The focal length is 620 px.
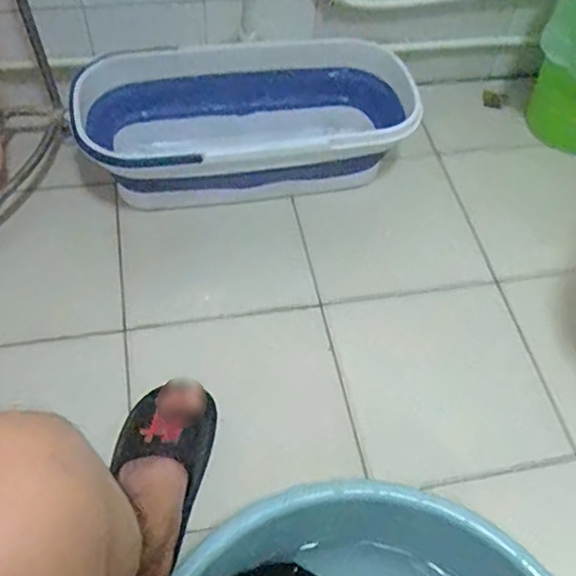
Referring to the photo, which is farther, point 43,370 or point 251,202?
point 251,202

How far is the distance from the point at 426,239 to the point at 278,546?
23.15 inches

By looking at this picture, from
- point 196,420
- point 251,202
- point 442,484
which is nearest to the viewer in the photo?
point 196,420

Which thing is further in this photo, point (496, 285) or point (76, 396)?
point (496, 285)

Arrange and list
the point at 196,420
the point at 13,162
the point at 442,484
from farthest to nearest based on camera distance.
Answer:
1. the point at 13,162
2. the point at 442,484
3. the point at 196,420

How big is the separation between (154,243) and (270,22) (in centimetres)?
44.6

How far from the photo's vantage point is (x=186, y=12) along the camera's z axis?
1027mm

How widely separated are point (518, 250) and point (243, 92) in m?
0.540

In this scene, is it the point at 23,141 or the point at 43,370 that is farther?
the point at 23,141

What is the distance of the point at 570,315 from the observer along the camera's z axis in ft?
3.245

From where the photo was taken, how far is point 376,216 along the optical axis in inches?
41.72

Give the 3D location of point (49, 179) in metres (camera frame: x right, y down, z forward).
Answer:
(-0.400, -0.183, 1.035)

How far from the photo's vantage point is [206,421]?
77.4 cm

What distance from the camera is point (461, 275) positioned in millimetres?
1023

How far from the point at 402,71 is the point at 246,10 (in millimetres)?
283

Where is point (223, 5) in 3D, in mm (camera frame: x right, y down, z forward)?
(-108, -472, 1029)

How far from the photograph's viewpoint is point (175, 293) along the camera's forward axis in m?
0.973

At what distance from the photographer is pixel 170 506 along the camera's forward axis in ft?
2.276

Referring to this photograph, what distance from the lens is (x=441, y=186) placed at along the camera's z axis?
110.2 cm

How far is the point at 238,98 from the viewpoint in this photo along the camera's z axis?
1.066 m

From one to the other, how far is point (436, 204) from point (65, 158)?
64.2 centimetres

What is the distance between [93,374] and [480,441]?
0.574 metres

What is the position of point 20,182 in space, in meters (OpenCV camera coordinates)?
(-0.433, -0.171, 0.998)
